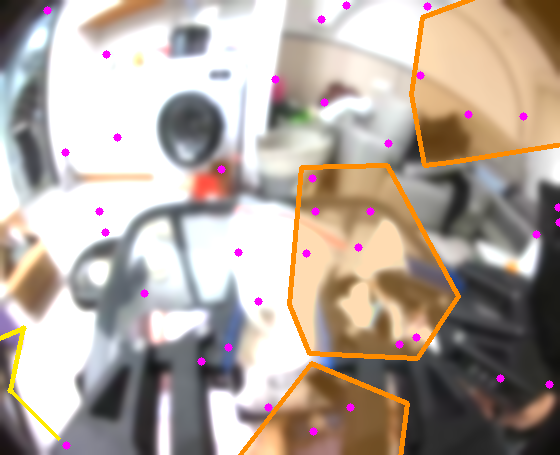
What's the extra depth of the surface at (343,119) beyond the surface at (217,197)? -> The gap is 0.191 metres.
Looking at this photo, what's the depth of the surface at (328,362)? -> The depth is 0.064 metres.
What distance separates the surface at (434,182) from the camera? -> Around 1.140 metres.
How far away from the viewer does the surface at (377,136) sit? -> I'd estimate 1.133 metres.
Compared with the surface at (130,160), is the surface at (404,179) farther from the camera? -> nope
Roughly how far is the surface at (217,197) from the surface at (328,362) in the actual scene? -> Around 1.096 metres, point to point.
